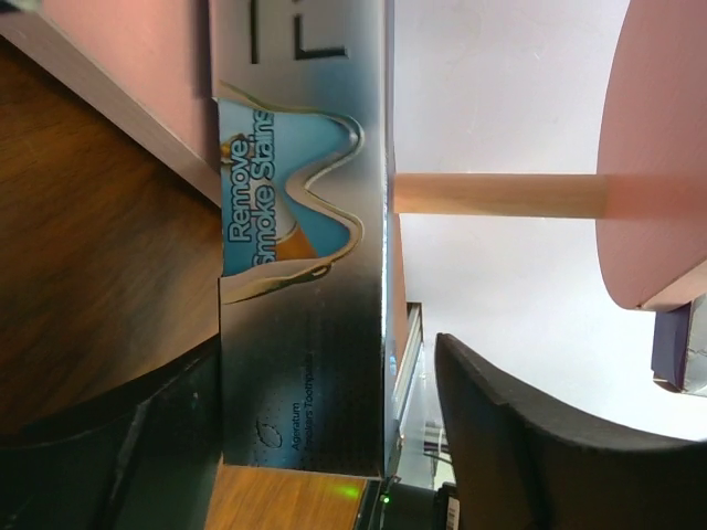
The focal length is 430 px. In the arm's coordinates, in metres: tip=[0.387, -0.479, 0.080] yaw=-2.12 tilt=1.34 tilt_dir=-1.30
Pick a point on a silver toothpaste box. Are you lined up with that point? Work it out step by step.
Silver toothpaste box: pixel (303, 66)
Where the gripper would land, going straight down: (186, 327)
Error right in the picture ≈ -0.036 m, after correcting for the viewing angle (in raw pixels, the point is right of the landing spot)
Error up in the picture ≈ 0.078 m
Picture right, in the arm's axes = (cos(yaw), sin(yaw)) = (cos(-2.12), sin(-2.12)) = (-0.522, -0.853)
Picture up, in the arm's axes = (-sin(yaw), cos(yaw)) = (0.853, -0.522)
Move = error right × picture right + error up × picture up = -0.036 × (-0.522, -0.853) + 0.078 × (0.853, -0.522) = (0.085, -0.010) m
Goal = tip + move = (0.387, -0.479) + (0.085, -0.010) = (0.472, -0.489) m
Length of the move = √(0.085² + (-0.010)²) = 0.086 m
Lined up (within 0.02 m)? 0.086 ≥ 0.02, so no
